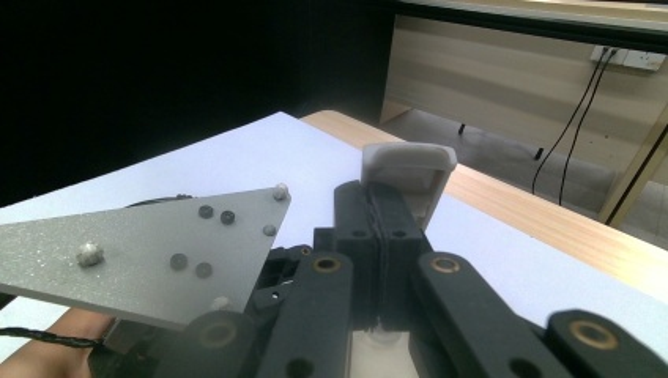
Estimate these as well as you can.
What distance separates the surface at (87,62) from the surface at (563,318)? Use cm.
About 75.3 centimeters.

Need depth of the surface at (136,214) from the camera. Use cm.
About 9.7 centimeters.

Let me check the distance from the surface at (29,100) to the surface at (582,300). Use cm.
About 78.1 centimeters.

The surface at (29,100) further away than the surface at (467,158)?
No.

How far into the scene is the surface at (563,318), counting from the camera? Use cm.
About 5.4 centimeters.

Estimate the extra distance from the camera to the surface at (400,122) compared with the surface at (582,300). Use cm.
About 178.8 centimeters.

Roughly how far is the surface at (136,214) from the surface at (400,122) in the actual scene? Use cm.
About 204.9 centimeters.

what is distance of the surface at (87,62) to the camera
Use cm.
About 59.3 centimeters.

